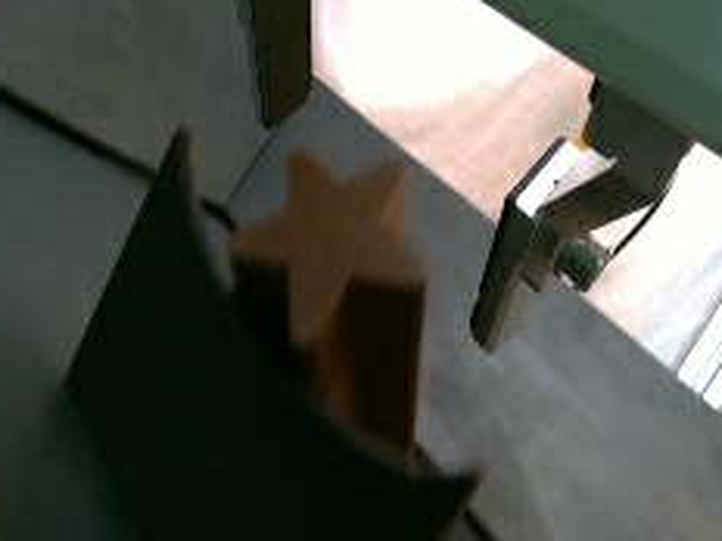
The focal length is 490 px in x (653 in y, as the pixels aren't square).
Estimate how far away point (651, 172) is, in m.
0.089
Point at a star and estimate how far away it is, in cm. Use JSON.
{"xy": [337, 268], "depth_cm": 12.5}
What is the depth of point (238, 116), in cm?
48.0
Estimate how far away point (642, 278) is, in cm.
48.4
